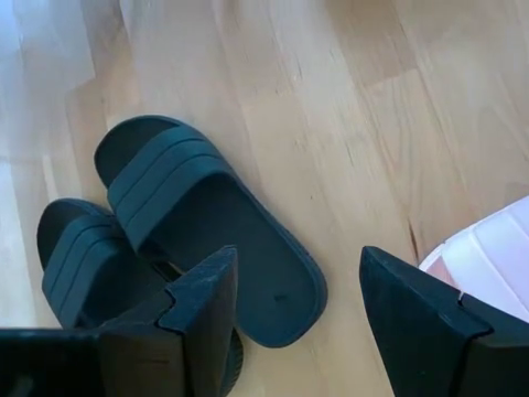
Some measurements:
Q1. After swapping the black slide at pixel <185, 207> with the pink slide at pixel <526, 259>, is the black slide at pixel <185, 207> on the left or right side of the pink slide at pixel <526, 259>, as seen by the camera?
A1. Right.

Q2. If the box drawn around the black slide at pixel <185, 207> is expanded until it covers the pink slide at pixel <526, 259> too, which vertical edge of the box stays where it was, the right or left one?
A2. Left.

